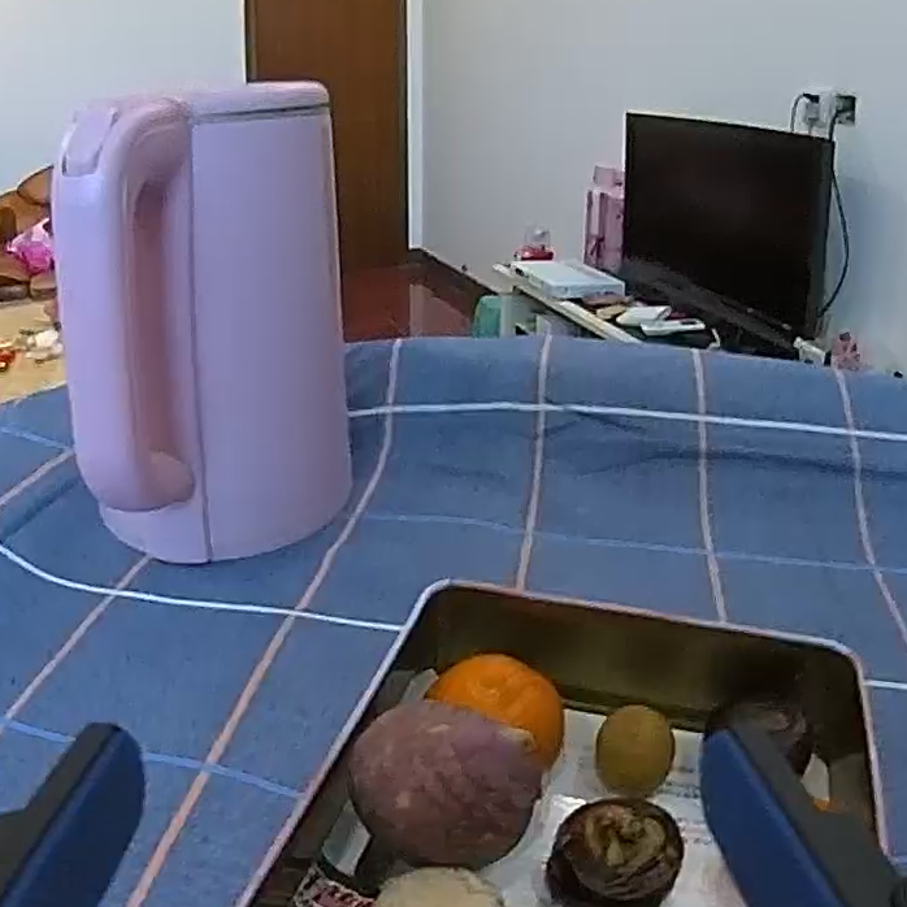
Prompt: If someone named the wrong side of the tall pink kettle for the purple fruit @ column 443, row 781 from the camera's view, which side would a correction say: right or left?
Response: right

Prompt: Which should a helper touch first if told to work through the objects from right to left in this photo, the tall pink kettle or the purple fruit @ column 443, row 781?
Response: the purple fruit

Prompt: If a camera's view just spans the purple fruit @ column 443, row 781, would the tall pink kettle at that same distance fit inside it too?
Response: no

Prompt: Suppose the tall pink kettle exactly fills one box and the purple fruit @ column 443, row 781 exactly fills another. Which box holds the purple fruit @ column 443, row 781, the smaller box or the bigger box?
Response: the smaller box

